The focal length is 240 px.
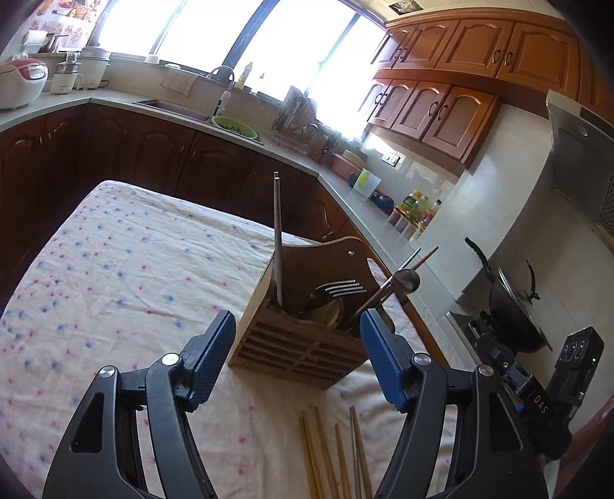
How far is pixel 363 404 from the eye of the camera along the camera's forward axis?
288 mm

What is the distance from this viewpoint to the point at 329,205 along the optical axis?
3.664ft

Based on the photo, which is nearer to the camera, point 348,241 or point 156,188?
point 348,241

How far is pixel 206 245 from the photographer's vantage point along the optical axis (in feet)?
1.34

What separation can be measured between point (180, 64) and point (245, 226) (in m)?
1.73

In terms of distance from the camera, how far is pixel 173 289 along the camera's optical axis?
297mm

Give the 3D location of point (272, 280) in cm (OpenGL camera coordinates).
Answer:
(-2.0, -2.5, -20.2)

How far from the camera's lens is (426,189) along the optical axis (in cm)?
123.5

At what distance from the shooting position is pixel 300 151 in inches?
62.23

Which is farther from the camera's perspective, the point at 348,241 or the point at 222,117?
the point at 222,117

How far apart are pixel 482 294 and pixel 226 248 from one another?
94.7cm

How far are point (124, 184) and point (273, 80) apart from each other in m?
1.63

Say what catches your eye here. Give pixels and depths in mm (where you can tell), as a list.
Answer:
- wooden utensil holder (295,341): 225 mm
- wok (510,303)
- metal fork (338,289): 237 mm
- cloth-covered table (114,276): 252 mm
- spoon (406,280): 250 mm

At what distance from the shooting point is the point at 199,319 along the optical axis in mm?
283

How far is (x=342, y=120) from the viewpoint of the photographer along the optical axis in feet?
5.85

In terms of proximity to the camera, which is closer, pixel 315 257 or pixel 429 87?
pixel 315 257

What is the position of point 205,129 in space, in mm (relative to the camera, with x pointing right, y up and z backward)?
(-451, 615, -1012)

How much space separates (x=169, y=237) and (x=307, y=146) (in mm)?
1444
